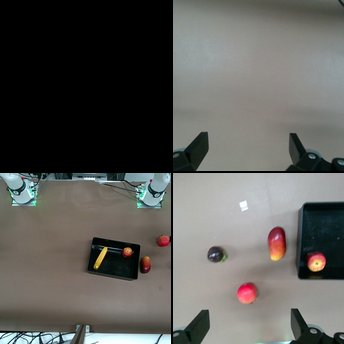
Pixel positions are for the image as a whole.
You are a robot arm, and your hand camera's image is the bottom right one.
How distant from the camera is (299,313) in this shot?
0.442 feet

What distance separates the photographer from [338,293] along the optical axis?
1.856 ft

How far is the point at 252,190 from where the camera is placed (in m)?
0.478

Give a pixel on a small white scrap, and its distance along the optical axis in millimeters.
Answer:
(244, 205), 494 millimeters

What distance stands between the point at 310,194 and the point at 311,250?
0.200 metres

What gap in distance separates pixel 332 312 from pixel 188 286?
2.098 ft

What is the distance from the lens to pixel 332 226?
49.3 centimetres

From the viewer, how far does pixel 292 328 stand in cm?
14.3

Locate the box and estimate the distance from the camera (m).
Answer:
(323,219), 0.489 m

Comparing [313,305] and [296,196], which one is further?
[313,305]

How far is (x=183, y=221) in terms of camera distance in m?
0.528

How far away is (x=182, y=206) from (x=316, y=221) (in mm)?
493

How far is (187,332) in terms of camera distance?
112mm

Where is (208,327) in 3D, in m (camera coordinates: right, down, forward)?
(-0.054, 0.076, 0.150)

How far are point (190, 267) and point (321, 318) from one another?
612mm

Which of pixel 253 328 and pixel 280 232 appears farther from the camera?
pixel 253 328

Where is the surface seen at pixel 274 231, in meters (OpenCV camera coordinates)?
(0.055, -0.092, 0.468)

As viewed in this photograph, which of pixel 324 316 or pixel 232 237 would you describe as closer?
pixel 232 237

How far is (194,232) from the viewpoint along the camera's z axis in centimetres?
53.7

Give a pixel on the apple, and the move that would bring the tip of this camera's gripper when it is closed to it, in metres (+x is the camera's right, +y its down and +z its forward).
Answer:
(316, 261), offset (0.208, -0.054, 0.305)
